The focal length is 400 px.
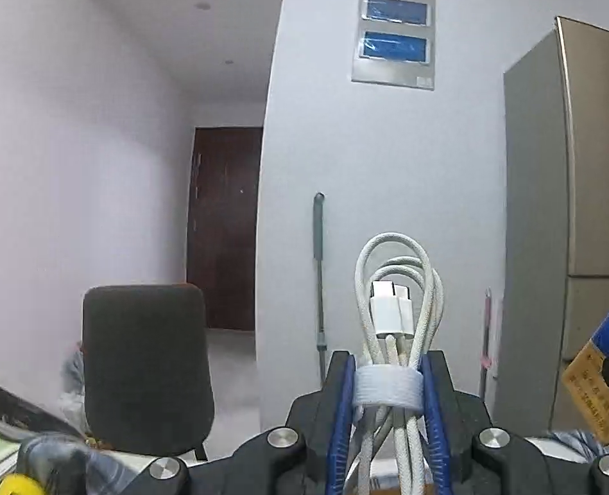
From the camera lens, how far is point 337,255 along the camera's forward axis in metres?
1.446

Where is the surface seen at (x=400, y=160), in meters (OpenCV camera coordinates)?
(0.352, -0.331, 1.429)

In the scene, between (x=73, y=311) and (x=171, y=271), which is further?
(x=171, y=271)

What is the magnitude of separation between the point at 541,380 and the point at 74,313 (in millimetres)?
2462

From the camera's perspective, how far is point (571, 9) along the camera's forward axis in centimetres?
136.2

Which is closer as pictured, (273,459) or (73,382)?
(273,459)

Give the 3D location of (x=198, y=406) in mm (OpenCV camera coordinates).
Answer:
(-342, 475, 1113)

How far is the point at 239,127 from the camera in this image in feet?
13.577

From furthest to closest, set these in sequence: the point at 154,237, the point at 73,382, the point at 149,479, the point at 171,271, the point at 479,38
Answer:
1. the point at 171,271
2. the point at 154,237
3. the point at 73,382
4. the point at 479,38
5. the point at 149,479

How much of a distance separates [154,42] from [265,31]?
2.911 feet

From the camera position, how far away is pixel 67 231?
6.778 feet

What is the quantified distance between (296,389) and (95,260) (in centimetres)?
174.5

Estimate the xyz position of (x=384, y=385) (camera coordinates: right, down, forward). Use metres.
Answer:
(0.021, 0.038, 0.101)

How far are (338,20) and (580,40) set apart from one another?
0.943m

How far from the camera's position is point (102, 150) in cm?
239.2

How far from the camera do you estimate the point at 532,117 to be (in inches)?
44.91

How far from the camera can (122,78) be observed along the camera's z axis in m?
2.468

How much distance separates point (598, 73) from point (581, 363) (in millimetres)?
1184

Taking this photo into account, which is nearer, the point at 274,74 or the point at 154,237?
the point at 274,74

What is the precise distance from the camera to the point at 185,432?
3.541 feet

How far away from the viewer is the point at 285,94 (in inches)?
57.12

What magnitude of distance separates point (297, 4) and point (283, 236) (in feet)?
3.203

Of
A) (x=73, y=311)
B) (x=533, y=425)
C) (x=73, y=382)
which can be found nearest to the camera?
(x=533, y=425)
